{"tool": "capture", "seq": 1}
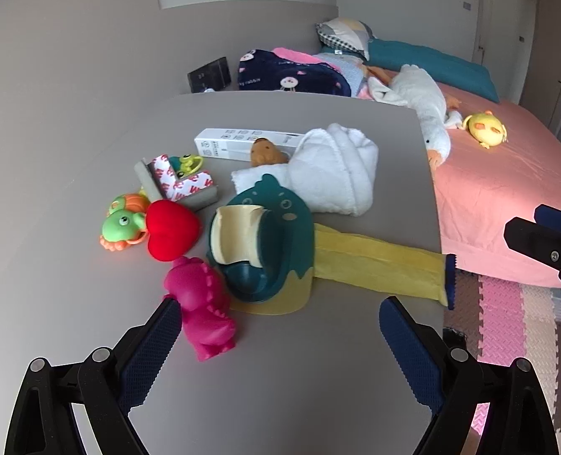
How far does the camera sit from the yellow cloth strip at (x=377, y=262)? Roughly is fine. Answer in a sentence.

Its depth is about 16 cm.

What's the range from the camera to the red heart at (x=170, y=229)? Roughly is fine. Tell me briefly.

18 cm from the camera.

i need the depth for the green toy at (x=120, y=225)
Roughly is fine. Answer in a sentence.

That's 19 cm.

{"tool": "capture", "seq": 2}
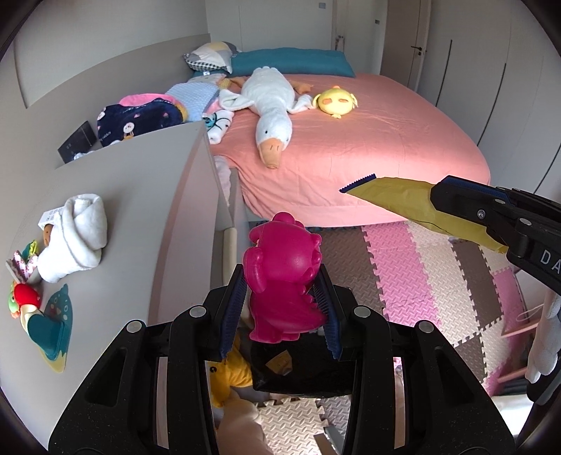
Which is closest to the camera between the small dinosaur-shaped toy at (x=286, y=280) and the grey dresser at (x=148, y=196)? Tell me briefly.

The small dinosaur-shaped toy, it seems.

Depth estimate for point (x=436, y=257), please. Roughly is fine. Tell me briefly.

Looks like 95 cm.

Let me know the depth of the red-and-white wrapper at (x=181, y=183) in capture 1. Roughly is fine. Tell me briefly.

Maybe 22 cm.

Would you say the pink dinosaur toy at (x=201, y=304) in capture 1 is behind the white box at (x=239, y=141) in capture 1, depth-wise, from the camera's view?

No

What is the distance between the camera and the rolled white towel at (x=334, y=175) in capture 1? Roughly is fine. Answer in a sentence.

The depth is 18 cm.

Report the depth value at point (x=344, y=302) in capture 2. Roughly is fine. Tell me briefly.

Roughly 8 cm from the viewpoint.

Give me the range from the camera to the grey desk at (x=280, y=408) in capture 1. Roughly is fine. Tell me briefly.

Looks like 12 cm.

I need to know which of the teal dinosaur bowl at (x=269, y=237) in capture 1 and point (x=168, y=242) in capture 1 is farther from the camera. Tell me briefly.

Point (x=168, y=242) in capture 1, I'd say.

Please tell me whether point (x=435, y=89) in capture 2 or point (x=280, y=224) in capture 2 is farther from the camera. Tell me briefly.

Probably point (x=435, y=89) in capture 2.

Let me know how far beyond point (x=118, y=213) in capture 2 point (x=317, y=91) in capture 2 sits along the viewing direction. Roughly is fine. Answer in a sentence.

Depth difference is 97 cm.

